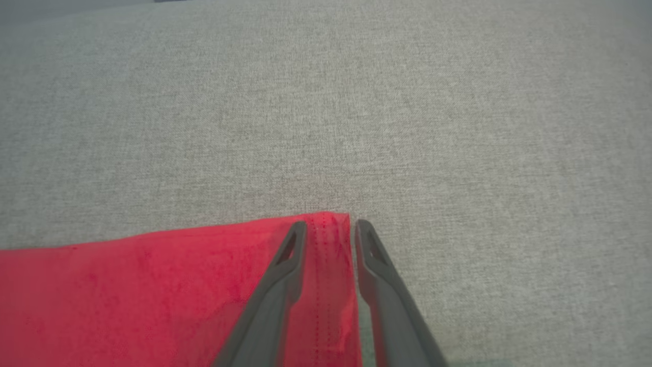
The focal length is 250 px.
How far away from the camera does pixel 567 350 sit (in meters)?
0.106

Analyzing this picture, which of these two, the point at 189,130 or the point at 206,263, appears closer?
the point at 206,263

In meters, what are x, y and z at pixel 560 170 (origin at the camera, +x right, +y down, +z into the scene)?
(0.120, -0.017, 0.126)

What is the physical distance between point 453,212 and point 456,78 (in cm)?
7.9

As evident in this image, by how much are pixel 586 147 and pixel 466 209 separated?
82 millimetres

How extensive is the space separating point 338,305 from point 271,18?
173 millimetres

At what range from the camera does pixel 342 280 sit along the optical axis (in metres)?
0.103

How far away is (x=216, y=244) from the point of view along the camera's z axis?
0.106m

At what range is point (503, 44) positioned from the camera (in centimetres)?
15.0

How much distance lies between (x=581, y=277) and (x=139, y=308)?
0.640 feet

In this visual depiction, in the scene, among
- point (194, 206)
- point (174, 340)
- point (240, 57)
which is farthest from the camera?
point (240, 57)

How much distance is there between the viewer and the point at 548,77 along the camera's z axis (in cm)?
14.3

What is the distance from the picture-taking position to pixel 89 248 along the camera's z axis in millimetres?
105

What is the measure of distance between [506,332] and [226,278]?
0.121 m

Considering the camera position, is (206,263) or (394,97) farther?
(394,97)

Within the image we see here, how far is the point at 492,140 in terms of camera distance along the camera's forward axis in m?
0.129

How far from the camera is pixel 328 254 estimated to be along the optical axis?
0.105 meters

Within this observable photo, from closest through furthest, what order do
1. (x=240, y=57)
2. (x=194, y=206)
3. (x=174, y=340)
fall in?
1. (x=174, y=340)
2. (x=194, y=206)
3. (x=240, y=57)

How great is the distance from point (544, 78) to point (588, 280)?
0.113 meters

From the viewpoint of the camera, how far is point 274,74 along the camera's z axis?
0.459 feet

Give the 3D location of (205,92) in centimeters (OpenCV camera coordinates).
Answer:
(-6.6, -6.1, 13.6)

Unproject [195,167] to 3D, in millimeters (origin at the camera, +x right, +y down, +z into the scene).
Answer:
(-64, -18, 122)

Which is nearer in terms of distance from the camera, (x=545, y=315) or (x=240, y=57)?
(x=545, y=315)
